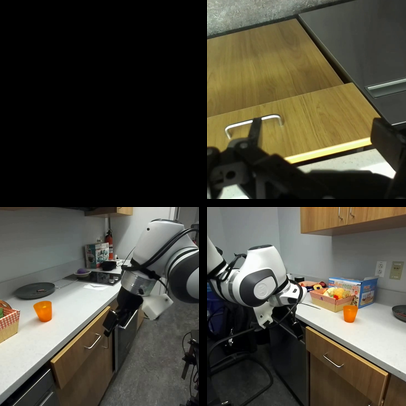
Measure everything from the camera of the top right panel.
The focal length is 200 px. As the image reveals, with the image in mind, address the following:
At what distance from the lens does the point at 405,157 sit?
0.105 metres

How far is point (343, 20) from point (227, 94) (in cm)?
51.8

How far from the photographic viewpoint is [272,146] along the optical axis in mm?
333

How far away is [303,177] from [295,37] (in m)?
0.693

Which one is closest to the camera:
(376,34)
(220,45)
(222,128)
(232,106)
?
(222,128)

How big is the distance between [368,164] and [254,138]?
0.855ft

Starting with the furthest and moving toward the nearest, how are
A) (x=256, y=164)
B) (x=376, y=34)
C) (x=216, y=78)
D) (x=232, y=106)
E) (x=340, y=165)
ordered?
(x=376, y=34) > (x=216, y=78) > (x=232, y=106) > (x=340, y=165) > (x=256, y=164)

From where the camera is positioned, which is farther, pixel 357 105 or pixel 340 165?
pixel 357 105

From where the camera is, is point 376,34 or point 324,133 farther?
point 376,34

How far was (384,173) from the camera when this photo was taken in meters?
0.338

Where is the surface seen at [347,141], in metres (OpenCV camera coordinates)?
(0.062, 0.066, 0.329)

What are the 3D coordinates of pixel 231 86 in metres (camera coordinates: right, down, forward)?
(-0.207, -0.036, 0.536)

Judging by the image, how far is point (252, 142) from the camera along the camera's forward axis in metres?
0.118

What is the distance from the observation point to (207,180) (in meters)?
0.083

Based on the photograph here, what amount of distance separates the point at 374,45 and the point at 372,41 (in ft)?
0.090

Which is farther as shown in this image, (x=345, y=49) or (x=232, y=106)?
(x=345, y=49)

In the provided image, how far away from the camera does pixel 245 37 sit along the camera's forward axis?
2.550ft

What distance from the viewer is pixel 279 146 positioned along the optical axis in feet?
1.089

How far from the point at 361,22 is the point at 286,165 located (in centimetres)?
75.0

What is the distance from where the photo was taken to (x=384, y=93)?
1.493ft

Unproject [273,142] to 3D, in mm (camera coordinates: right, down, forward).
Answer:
(-56, 73, 340)

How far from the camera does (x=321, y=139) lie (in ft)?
1.101

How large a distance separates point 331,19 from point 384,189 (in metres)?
0.794
